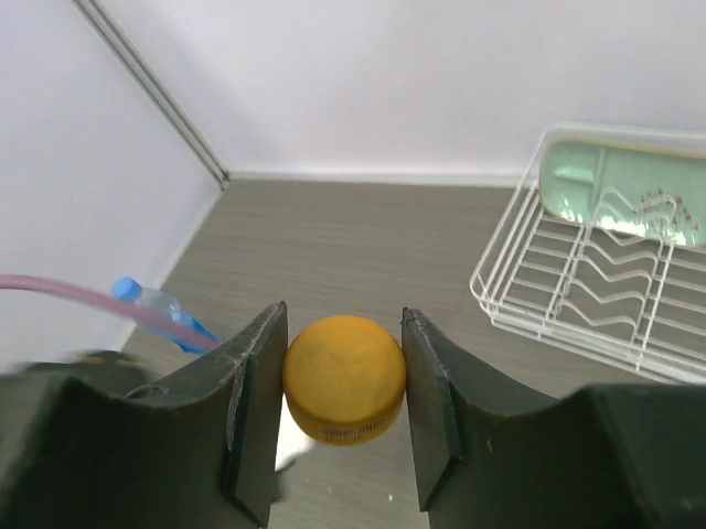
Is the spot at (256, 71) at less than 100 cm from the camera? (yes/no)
Yes.
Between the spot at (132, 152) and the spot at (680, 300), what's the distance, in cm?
I'd say 95.3 cm.
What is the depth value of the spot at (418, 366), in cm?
Looks like 11.3 cm.
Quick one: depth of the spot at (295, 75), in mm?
743 mm from the camera.
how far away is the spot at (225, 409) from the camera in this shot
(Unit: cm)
Close to 7.4 cm.
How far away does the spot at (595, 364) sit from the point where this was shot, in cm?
Estimated at 52.5 cm.
